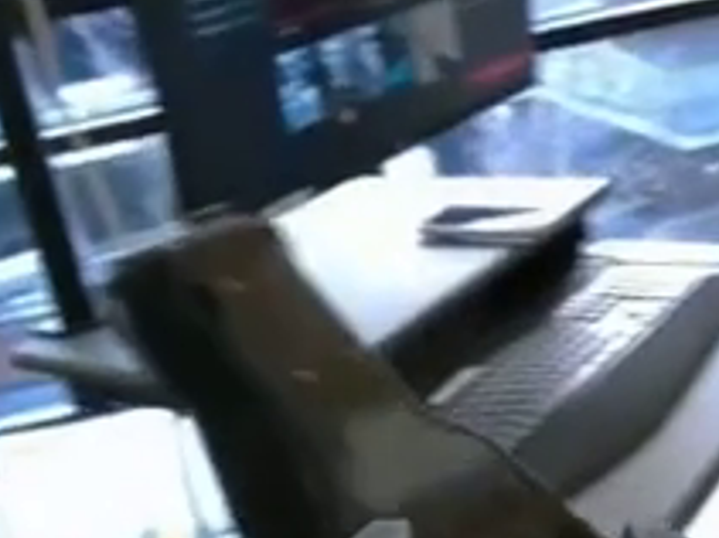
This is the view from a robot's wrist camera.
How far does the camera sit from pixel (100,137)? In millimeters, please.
Approximately 3083 millimeters.
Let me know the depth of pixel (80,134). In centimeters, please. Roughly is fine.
Approximately 308 centimeters.
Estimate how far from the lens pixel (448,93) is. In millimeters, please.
Approximately 1266 millimeters.
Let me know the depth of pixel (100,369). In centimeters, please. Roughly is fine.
Approximately 116 centimeters.
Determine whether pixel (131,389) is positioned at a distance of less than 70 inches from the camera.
Yep.
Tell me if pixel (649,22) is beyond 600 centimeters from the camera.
Nope.
